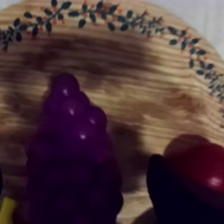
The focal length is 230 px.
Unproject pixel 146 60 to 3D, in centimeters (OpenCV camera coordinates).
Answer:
(2.7, -4.0, 17.5)

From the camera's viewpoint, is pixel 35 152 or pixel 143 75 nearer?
pixel 35 152

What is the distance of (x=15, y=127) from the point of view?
0.164 meters

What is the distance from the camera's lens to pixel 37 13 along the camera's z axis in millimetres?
158

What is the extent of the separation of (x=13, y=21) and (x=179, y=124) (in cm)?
15.4

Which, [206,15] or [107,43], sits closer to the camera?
[107,43]

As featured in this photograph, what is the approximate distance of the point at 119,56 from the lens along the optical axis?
173 mm

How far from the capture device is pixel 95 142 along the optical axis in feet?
0.430

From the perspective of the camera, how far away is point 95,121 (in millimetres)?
134

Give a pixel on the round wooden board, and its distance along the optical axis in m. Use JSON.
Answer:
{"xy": [73, 53], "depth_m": 0.168}

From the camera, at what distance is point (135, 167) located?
0.178 metres

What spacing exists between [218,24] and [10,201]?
240 mm

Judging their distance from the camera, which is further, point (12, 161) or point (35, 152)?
point (12, 161)

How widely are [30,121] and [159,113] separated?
0.099 metres

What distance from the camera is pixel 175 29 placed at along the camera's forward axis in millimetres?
174

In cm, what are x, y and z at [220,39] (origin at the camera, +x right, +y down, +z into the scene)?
(10.3, -6.7, 19.5)

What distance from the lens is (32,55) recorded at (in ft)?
0.532

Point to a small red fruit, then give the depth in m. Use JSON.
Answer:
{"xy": [204, 164], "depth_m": 0.147}
